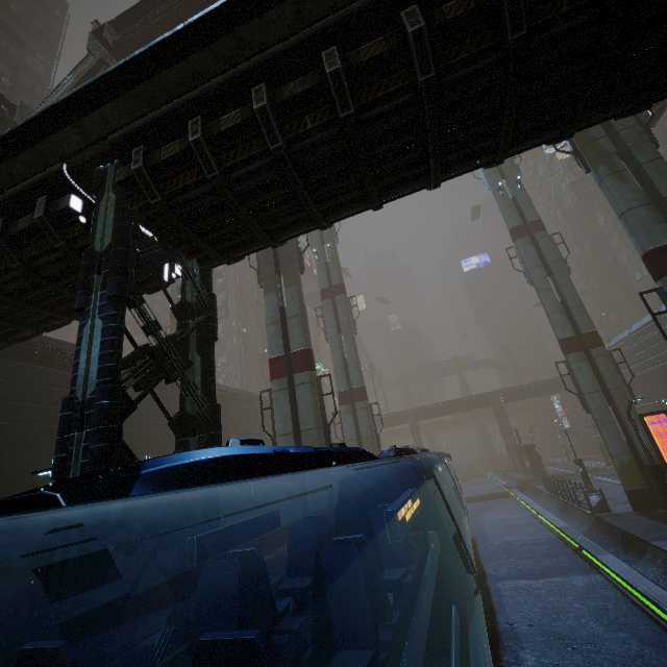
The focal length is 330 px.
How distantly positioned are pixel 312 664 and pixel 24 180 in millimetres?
10606

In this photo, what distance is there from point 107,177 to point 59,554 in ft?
23.7

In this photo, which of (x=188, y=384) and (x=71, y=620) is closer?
(x=71, y=620)

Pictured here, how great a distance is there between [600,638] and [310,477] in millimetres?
10240

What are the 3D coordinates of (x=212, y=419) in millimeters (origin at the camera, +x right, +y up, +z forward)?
(-2782, -1970, 7641)

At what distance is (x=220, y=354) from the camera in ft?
178

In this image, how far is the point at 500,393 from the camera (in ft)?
172

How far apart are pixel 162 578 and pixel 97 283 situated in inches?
843

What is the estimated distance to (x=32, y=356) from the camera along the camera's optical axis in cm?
1684

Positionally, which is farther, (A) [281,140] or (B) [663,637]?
(B) [663,637]

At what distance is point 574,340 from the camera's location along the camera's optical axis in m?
21.3

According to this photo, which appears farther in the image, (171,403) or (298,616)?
(171,403)

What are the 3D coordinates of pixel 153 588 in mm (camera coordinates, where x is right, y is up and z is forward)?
(-10402, -14744, 19297)

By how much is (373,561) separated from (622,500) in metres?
27.3

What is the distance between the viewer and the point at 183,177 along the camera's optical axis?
638cm

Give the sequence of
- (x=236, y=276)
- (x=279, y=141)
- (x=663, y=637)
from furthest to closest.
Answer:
1. (x=236, y=276)
2. (x=663, y=637)
3. (x=279, y=141)

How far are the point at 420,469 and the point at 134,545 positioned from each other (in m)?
5.94

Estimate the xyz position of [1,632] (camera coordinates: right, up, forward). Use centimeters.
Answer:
(-1295, -1165, 1302)

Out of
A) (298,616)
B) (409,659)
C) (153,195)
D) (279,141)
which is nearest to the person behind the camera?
(409,659)

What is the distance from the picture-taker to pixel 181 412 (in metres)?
7.94

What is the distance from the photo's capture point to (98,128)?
22.8ft

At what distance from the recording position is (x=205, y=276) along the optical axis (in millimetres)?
9148

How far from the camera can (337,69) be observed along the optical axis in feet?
17.4
